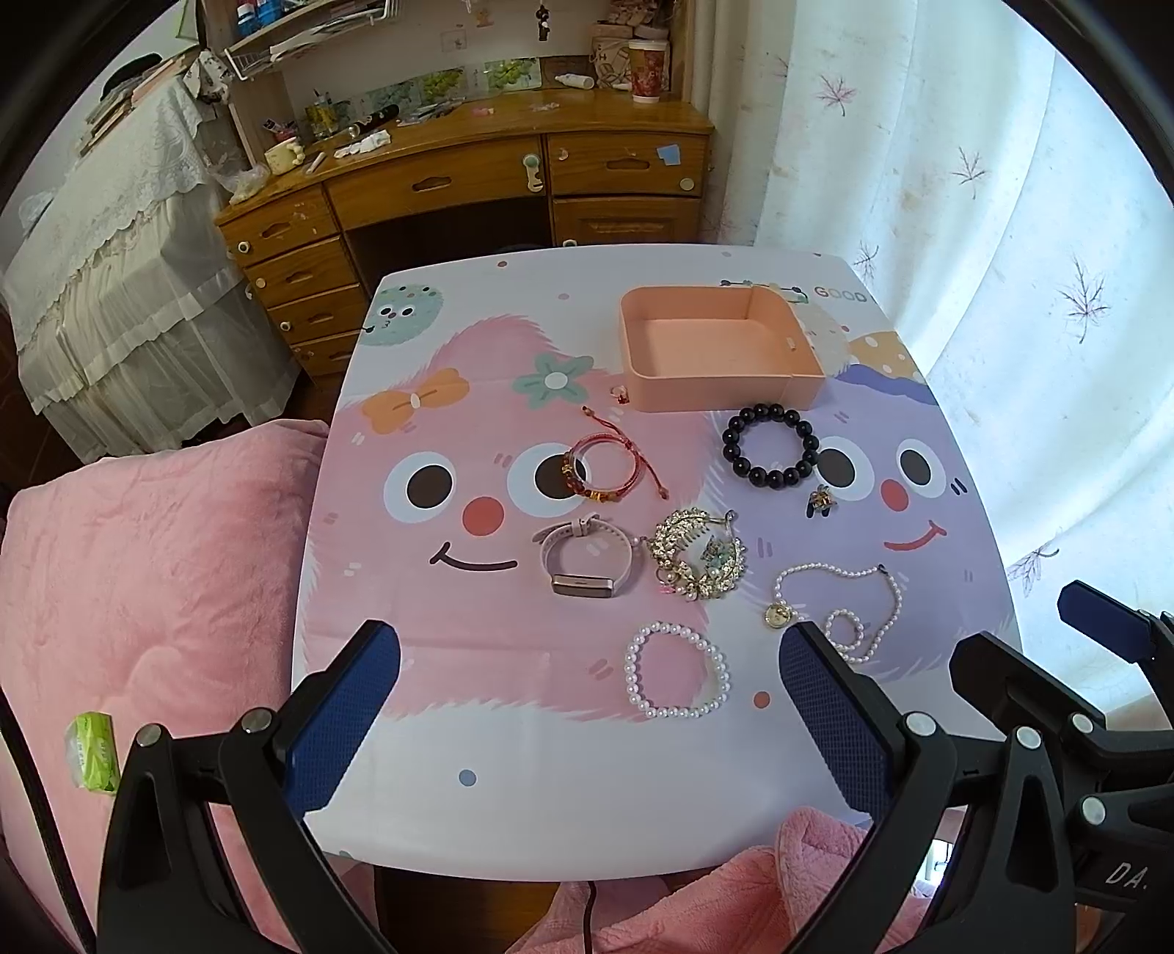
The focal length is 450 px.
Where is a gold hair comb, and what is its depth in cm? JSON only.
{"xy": [698, 562], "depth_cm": 32.7}
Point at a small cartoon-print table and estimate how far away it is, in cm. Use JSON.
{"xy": [514, 771], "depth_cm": 26.4}
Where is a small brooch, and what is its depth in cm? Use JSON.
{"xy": [820, 501], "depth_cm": 33.9}
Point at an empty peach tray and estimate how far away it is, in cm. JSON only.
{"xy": [716, 386], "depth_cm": 36.1}
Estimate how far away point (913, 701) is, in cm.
26.2
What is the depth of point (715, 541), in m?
0.33
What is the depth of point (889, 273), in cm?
42.5
